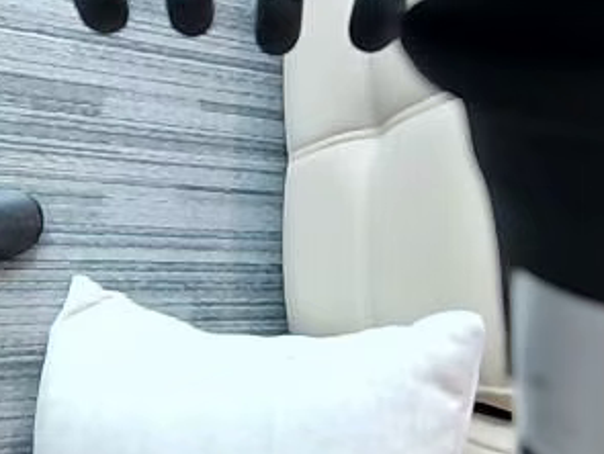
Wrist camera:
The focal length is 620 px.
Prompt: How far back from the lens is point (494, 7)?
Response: Approx. 2.3 in.

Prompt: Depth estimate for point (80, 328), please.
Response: Approx. 21.2 in.

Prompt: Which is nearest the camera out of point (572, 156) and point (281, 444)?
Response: Point (572, 156).

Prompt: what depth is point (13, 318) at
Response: Approx. 21.7 in.

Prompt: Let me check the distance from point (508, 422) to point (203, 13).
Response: Approx. 12.7 in.

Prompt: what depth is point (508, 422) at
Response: Approx. 15.8 in.

